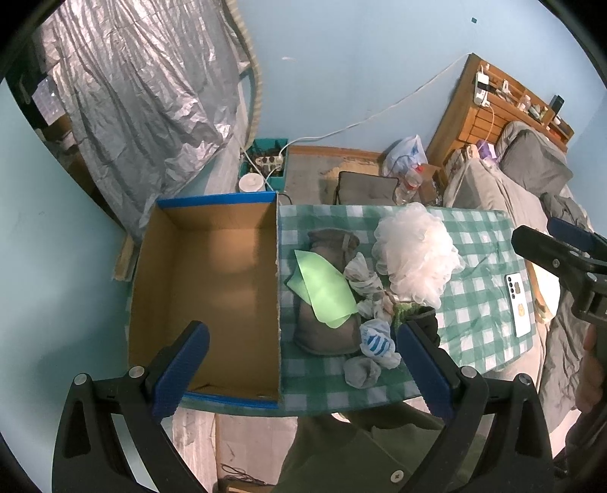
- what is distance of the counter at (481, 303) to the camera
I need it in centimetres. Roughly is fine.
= 38
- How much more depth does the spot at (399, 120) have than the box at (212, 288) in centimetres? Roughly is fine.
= 73
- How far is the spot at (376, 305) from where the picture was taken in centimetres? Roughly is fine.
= 34
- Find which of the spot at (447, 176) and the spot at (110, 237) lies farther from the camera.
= spot at (447, 176)
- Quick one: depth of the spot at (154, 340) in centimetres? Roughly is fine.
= 32
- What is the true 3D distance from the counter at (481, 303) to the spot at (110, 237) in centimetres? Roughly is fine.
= 78
